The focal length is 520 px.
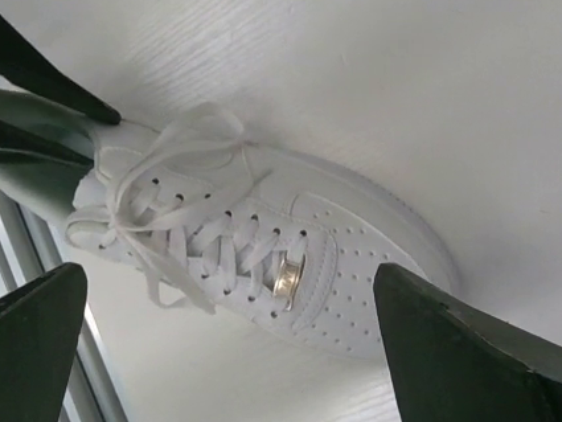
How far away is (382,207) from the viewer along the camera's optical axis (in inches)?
11.15

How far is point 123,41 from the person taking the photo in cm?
35.8

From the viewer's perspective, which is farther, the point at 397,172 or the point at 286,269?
the point at 397,172

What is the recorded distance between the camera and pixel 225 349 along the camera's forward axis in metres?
0.335

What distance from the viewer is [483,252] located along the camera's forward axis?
0.299 m

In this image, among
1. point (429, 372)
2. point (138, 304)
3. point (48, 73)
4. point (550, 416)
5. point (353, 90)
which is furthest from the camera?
point (138, 304)

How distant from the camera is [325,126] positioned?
1.056 feet

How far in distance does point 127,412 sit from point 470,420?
313mm

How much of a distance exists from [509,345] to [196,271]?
17.4 cm

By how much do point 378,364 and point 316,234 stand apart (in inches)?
4.17

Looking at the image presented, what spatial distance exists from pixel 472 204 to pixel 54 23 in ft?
1.040

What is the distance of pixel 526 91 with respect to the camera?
0.968 ft

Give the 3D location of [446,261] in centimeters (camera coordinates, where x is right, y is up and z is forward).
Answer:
(9.1, -2.8, 29.4)

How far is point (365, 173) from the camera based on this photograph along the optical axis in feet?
1.037

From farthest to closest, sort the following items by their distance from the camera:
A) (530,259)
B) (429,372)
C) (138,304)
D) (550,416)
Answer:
(138,304) > (530,259) > (429,372) > (550,416)

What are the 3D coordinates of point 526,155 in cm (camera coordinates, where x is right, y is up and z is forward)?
(13.5, 3.1, 29.5)

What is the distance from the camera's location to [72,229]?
24.5 cm

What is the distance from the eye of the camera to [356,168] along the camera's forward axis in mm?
317

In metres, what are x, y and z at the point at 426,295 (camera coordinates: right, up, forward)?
(0.032, -0.019, 0.119)

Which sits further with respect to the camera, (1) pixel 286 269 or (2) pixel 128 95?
(2) pixel 128 95

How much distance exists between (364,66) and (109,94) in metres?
0.178

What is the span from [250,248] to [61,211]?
97 millimetres

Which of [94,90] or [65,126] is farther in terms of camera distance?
[94,90]
